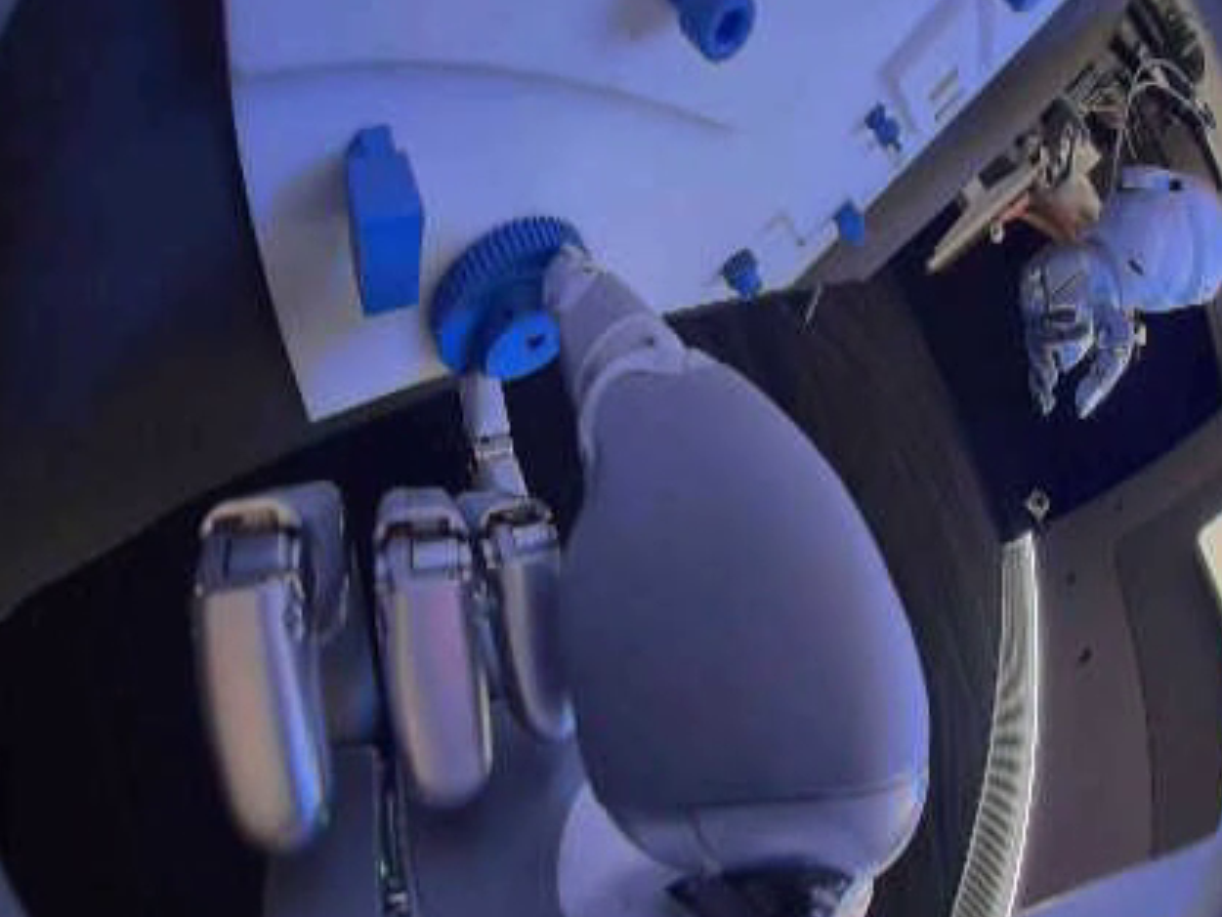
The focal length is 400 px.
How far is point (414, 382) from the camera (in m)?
0.151
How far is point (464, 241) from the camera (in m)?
0.106
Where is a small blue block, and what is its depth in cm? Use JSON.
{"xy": [385, 203], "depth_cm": 5.6}
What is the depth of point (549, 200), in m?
0.111
